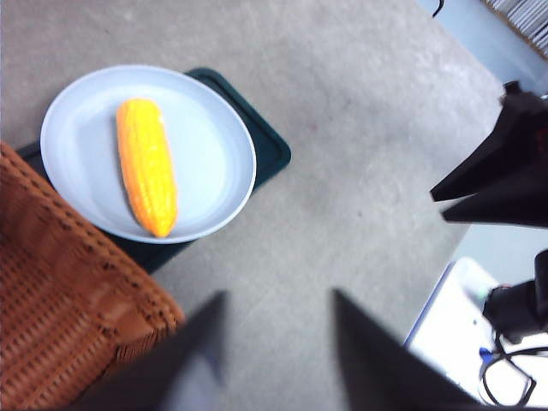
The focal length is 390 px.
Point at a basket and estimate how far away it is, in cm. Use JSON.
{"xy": [51, 283], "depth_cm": 31.4}
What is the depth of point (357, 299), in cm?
43.5
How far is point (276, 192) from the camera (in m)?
0.457
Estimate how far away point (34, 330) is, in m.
0.295
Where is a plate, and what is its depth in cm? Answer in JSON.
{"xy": [215, 128], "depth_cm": 45.8}
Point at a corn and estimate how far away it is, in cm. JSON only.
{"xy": [147, 167], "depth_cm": 36.6}
